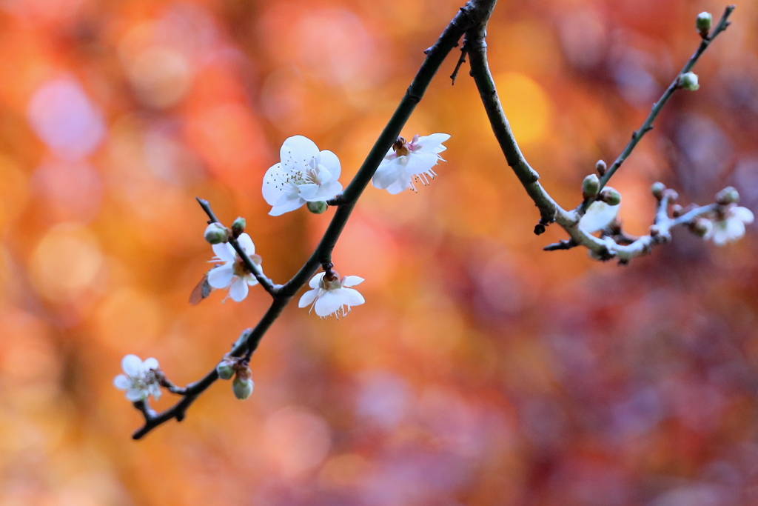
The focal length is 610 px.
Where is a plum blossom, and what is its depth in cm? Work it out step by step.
Position in the image: (301, 176)
Endpoints: (266, 201), (334, 153)
Size in the image = √((334 − 266)² + (201 − 153)²) = 83 px
Physical size ≈ 2.3 cm
Depth = focal length × physical size / size in the image = 610 × 2.3 / 83 = 16.9 cm
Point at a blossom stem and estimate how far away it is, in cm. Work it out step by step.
Position in the image: (242, 253)
Endpoints: (196, 197), (276, 295)
Size in the image = √((276 − 196)² + (295 − 197)²) = 127 px
Physical size ≈ 3.4 cm
Depth = focal length × physical size / size in the image = 610 × 3.4 / 127 = 16.3 cm
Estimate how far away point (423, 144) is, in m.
0.174
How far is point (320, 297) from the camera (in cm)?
17.6
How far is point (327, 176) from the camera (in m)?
0.159
